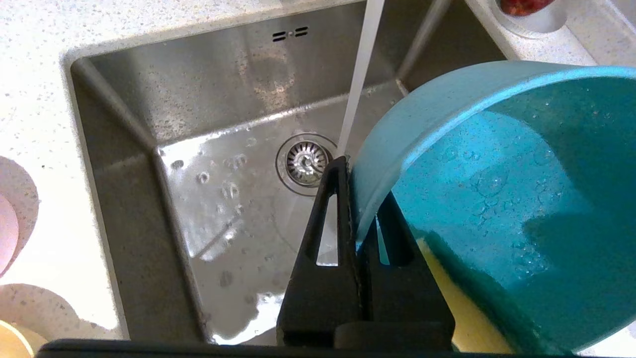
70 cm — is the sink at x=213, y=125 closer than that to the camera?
Yes
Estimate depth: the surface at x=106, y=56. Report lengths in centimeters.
That's 35.1 cm.
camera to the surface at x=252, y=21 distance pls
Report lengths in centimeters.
The surface at x=252, y=21 sits about 38.7 cm away.
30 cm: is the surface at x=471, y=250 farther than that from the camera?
No
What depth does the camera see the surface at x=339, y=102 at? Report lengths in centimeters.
Close to 59.1 cm.
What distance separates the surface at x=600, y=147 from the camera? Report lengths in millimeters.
About 153 mm.
